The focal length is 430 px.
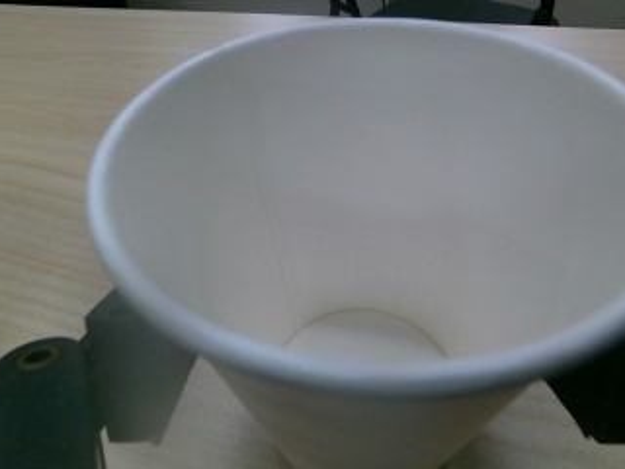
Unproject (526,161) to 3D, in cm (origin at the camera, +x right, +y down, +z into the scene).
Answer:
(3.3, -1.1, 6.4)

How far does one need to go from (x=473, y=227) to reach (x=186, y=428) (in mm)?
96

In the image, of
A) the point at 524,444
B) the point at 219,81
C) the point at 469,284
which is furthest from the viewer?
the point at 524,444

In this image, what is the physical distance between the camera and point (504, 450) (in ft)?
0.36

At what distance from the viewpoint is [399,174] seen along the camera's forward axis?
8.3 centimetres

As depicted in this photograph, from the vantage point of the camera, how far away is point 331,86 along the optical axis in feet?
0.24

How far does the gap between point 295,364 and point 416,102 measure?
0.06m

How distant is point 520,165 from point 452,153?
0.01 meters

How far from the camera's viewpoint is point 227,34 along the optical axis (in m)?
0.33

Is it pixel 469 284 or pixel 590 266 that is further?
pixel 469 284

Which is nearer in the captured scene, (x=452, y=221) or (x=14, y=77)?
(x=452, y=221)

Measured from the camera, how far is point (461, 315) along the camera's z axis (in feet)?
0.31

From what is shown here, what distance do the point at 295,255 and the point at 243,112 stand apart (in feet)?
0.12

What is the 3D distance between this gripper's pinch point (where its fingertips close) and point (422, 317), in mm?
25

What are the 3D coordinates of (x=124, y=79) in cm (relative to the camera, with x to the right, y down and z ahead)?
(-12.6, -10.4, 28.5)

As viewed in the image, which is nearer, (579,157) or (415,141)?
(579,157)

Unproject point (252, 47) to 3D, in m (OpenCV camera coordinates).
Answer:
(-0.009, -0.030, 0.068)

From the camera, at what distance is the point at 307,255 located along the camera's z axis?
9.8 cm

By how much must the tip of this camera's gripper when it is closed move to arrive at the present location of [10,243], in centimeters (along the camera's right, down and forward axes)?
(-13.8, -0.3, 6.7)

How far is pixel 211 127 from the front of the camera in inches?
2.63

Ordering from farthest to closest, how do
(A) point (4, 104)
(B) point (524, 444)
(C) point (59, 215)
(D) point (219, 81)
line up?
1. (A) point (4, 104)
2. (C) point (59, 215)
3. (B) point (524, 444)
4. (D) point (219, 81)

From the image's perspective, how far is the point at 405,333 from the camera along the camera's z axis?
123 millimetres

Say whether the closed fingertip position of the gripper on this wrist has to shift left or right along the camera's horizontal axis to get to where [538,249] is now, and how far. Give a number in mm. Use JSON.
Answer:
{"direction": "right", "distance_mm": 24}

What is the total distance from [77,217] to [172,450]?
0.385 ft

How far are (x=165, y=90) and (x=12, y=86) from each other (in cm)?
30.5

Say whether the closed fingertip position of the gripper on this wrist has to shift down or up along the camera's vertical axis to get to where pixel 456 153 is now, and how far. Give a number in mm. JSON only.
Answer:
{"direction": "up", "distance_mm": 21}

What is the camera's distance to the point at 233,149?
73 mm
